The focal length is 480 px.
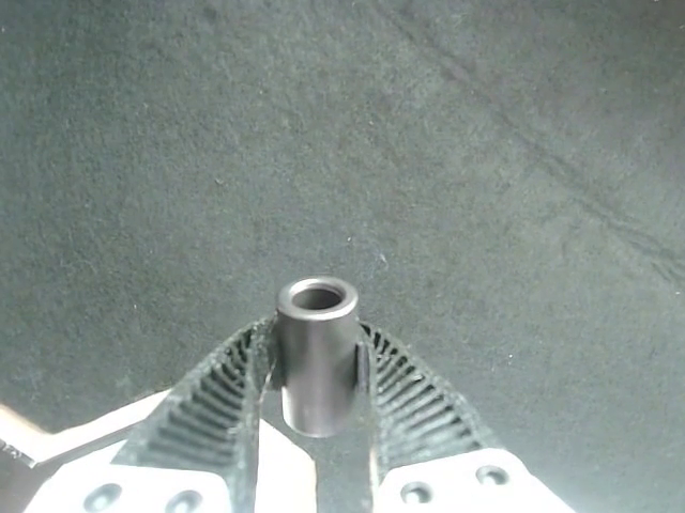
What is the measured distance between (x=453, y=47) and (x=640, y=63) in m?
0.123

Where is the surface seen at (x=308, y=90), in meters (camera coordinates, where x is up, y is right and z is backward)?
(0.085, -0.023, -0.246)

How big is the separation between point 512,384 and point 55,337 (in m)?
0.231

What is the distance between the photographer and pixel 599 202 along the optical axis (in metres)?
0.284

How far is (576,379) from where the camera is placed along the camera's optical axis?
11.01 inches

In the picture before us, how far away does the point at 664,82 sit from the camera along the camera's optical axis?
0.975ft

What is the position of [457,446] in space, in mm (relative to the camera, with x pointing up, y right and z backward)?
(-34, 18, -86)

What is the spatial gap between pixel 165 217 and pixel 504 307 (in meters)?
0.184

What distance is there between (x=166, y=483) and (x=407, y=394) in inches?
1.86

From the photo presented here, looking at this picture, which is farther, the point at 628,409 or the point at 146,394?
the point at 628,409

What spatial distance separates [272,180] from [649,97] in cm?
23.4

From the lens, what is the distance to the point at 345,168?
9.86 inches

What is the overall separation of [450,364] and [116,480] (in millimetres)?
208

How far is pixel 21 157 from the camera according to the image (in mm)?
214

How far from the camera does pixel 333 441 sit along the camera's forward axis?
251mm

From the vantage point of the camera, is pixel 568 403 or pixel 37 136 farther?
pixel 568 403

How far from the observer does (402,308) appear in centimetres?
25.6

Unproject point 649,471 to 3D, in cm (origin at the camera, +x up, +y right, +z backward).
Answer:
(-13.0, 17.8, -29.1)

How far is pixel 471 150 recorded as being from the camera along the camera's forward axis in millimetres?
266

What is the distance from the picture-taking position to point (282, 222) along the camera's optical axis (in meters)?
0.243
